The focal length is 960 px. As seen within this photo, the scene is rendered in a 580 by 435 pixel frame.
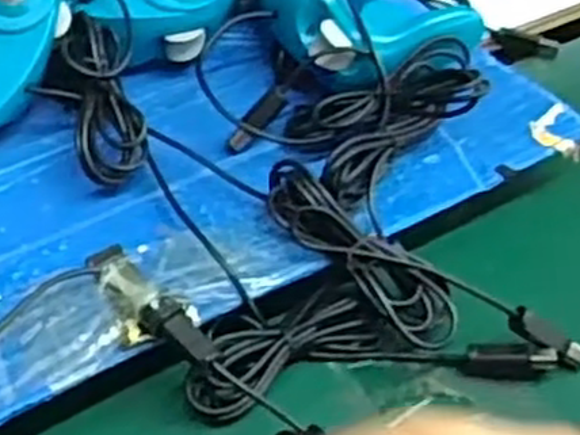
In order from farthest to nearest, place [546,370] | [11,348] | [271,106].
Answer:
1. [271,106]
2. [546,370]
3. [11,348]

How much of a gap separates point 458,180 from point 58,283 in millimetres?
225

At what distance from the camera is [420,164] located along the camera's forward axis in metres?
0.55

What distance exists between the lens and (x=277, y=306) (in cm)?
49.1

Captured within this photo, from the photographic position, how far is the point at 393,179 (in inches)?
21.21

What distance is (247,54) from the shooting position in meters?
0.62

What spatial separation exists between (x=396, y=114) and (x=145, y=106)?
0.15 m

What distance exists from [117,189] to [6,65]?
0.304 feet

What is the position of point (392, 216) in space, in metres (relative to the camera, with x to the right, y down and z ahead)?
(0.053, -0.001, 0.518)

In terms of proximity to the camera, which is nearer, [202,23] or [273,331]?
[273,331]

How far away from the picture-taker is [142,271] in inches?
18.49

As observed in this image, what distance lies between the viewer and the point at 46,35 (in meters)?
0.53

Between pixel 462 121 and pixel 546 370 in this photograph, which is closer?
pixel 546 370

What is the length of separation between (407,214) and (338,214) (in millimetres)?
46

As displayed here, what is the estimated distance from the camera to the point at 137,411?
0.47m

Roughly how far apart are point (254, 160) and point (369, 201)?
7.2cm

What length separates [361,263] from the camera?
19.21 inches

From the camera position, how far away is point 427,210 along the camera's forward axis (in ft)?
1.73

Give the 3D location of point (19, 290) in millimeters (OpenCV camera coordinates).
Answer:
(-134, 36, 470)

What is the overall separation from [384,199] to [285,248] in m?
0.07

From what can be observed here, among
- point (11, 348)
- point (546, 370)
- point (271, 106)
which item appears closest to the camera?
point (11, 348)

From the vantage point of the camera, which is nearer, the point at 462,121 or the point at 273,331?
the point at 273,331

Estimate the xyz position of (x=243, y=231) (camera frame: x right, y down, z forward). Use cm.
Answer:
(-2.5, 0.7, 50.6)
